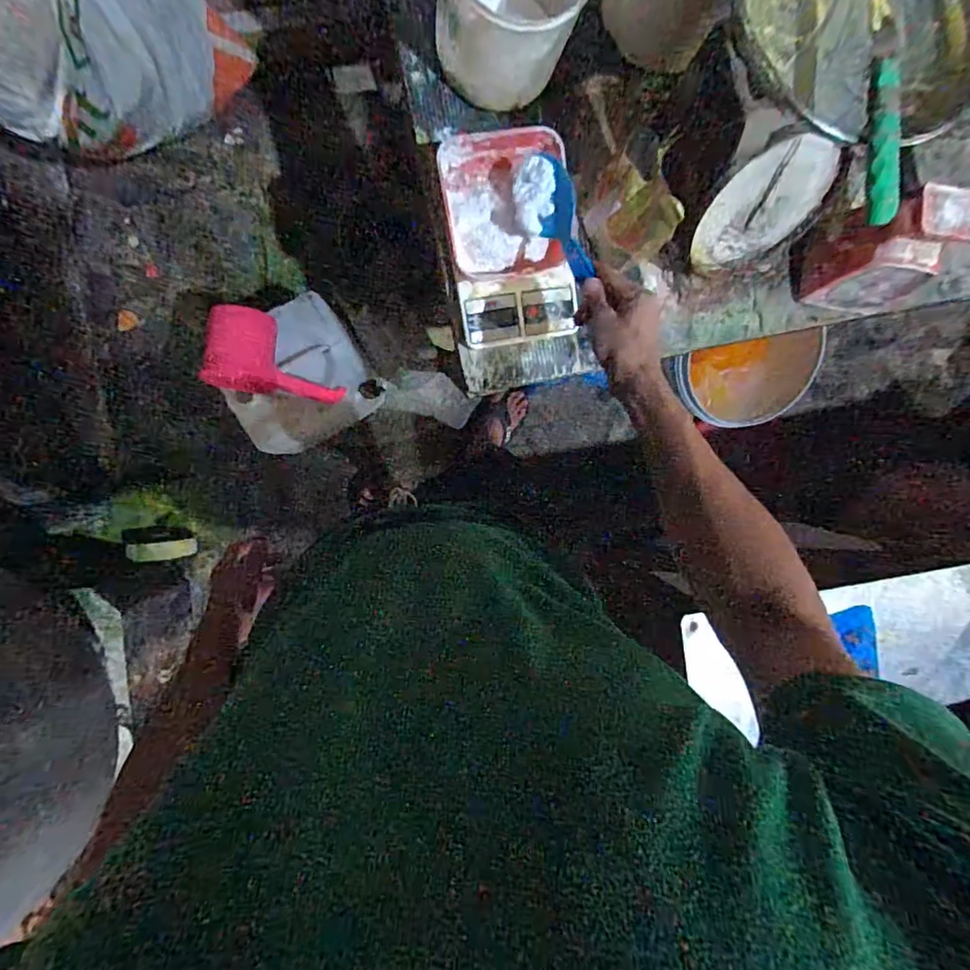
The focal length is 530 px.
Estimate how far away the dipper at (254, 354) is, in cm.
105.8
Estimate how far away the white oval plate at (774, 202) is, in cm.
62.9
